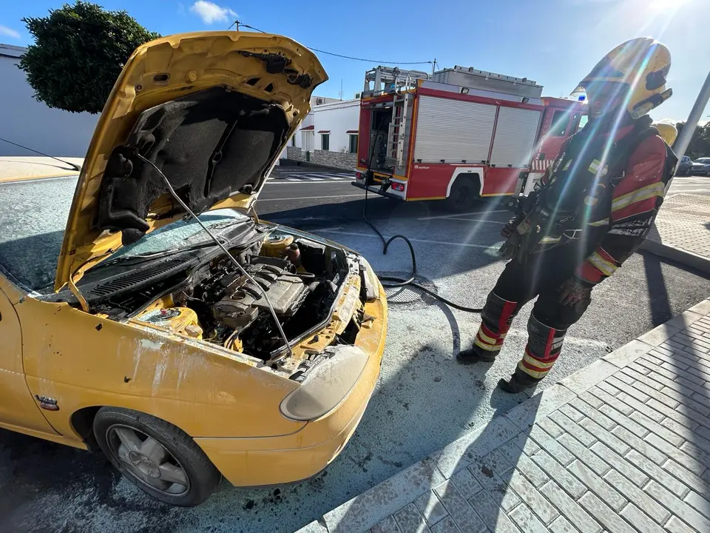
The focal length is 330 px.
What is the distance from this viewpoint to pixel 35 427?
68.4 inches

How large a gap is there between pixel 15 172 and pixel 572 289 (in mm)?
3773

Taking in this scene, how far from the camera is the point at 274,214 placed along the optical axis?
293 inches

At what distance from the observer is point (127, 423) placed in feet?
4.98

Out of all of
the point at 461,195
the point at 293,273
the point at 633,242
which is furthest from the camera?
the point at 461,195

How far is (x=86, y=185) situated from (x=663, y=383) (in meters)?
3.86

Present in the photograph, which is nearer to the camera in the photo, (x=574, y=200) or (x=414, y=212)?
(x=574, y=200)

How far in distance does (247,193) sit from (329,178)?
1217 centimetres

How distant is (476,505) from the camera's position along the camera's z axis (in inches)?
65.8

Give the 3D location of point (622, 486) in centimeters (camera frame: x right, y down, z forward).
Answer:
(146, 120, 180)

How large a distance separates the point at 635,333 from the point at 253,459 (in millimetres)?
3841

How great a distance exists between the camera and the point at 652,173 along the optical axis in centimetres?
189

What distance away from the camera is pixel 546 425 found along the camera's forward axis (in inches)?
84.4

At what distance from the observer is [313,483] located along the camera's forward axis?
1.86m

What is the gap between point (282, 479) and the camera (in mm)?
1512

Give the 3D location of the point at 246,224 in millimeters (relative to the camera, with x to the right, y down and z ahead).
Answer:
(-949, -366, 2883)

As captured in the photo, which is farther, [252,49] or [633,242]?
[633,242]

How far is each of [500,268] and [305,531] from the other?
14.0ft

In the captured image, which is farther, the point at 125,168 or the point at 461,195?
the point at 461,195

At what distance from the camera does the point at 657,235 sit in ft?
20.1

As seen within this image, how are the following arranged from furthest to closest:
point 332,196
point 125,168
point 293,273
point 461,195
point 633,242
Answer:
point 332,196 > point 461,195 > point 293,273 > point 633,242 > point 125,168

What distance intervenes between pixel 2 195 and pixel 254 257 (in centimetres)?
154

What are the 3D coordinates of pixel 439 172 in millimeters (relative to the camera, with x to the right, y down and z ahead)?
(1914, -2131, 7441)
